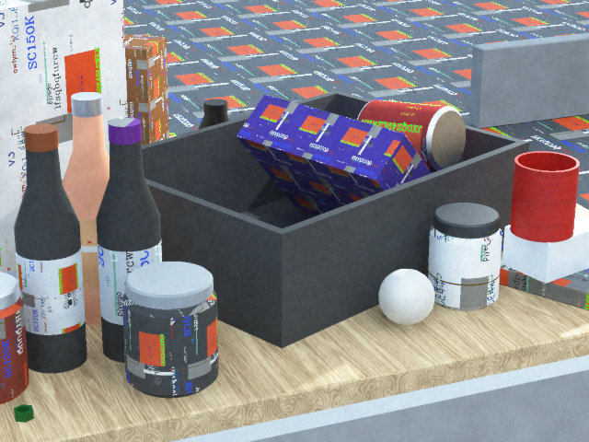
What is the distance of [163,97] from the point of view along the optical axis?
1618 mm

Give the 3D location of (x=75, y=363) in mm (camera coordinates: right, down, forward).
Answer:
(-207, 134, 1295)

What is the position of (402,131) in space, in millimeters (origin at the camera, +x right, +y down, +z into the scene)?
(121, -100, 1530)

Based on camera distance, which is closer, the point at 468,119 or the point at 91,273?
the point at 91,273

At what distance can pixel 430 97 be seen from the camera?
170.62 inches

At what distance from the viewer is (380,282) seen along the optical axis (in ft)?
4.680

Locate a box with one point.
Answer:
[327, 155]

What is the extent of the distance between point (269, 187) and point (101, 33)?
0.324m

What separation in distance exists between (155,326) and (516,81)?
2.951 metres

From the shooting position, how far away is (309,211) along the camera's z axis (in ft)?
5.464

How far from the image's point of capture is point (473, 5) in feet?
18.337

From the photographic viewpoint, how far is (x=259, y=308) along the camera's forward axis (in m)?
1.346

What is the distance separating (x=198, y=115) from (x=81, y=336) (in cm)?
287.5

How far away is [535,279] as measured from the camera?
1452mm

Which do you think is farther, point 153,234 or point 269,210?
point 269,210

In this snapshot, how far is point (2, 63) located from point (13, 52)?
0.056 ft

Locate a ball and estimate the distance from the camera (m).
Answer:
[406, 296], 1.356 m

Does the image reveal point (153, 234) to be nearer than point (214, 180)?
Yes

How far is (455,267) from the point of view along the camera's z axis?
1399 mm
